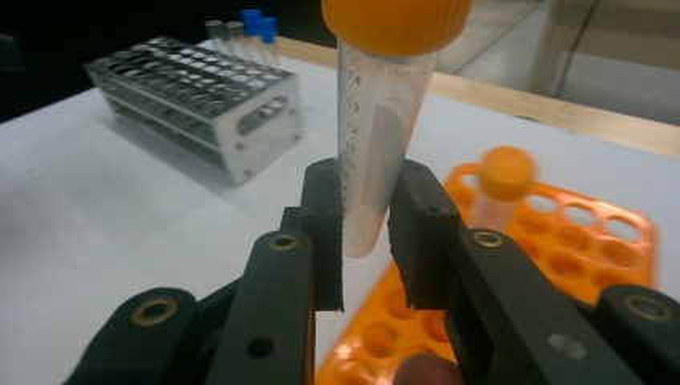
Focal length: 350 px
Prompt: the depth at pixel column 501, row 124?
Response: About 14.9 in.

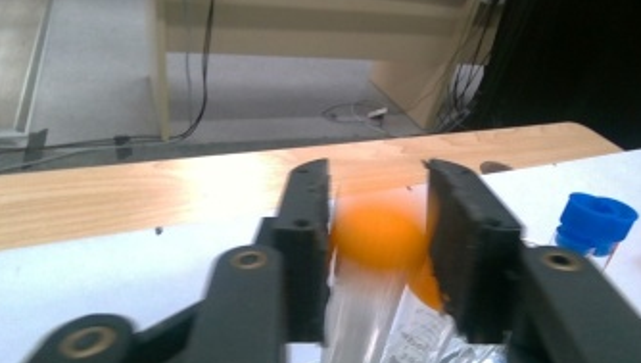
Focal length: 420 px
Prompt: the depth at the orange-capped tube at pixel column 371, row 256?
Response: About 3.8 in.

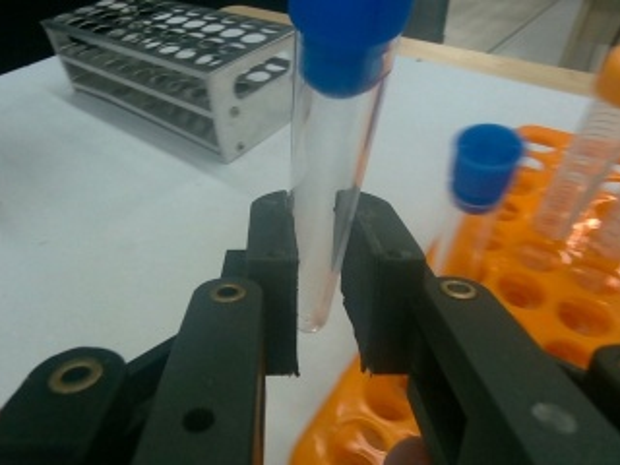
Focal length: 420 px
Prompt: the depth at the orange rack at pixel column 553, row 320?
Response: About 6.4 in.

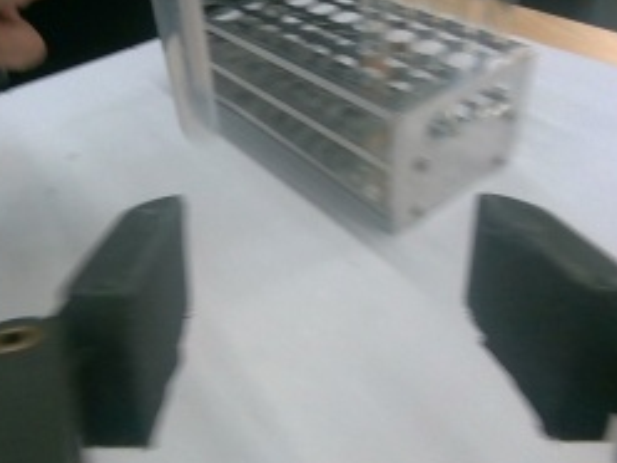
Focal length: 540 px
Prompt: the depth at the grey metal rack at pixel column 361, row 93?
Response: About 10.7 in.

